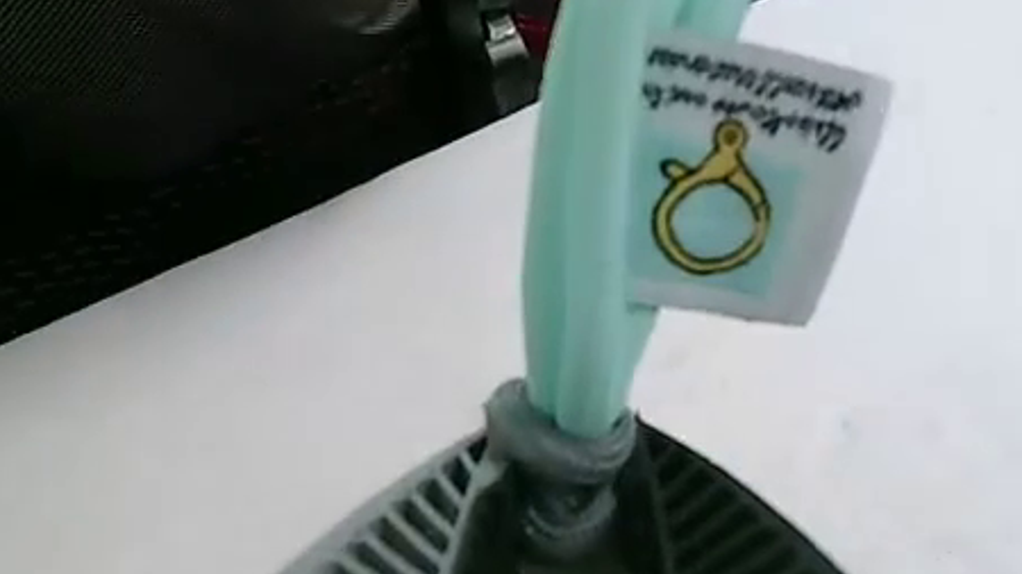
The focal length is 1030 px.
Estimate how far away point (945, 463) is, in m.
0.484
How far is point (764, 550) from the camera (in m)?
0.106
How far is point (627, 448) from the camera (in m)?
0.125
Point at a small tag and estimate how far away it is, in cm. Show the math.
Location: (757, 137)
Edges: (724, 311), (773, 50)
Size in pixels = √((773 - 724)² + (311 - 50)²) = 266 px
Physical size ≈ 3.3 cm
Depth = focal length · physical size / size in pixels = 1030 · 3.3 / 266 = 12.8 cm
